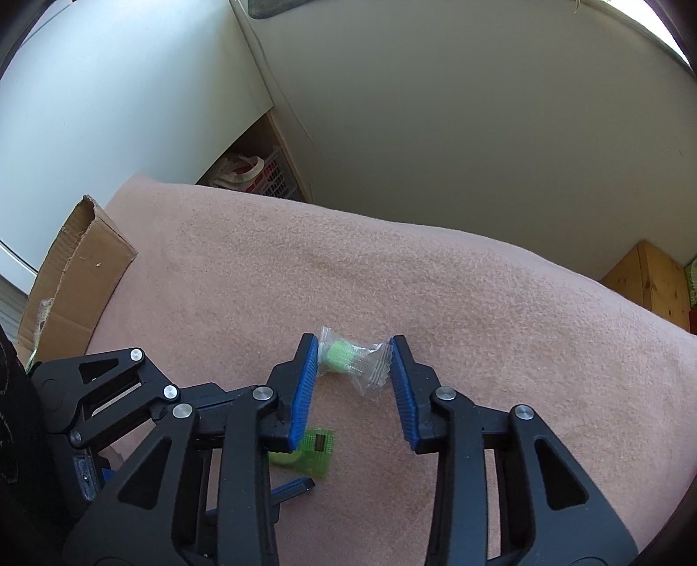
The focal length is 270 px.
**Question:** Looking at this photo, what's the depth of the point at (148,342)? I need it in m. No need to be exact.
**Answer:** Estimated at 0.16 metres.

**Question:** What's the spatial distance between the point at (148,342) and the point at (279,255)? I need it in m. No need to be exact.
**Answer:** Best guess: 0.13 metres.

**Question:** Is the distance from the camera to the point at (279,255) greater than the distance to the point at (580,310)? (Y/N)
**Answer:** Y.

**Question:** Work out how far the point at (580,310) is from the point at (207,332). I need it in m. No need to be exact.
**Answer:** Roughly 0.23 metres.

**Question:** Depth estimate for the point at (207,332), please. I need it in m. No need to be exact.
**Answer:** The point at (207,332) sits about 0.15 metres away.

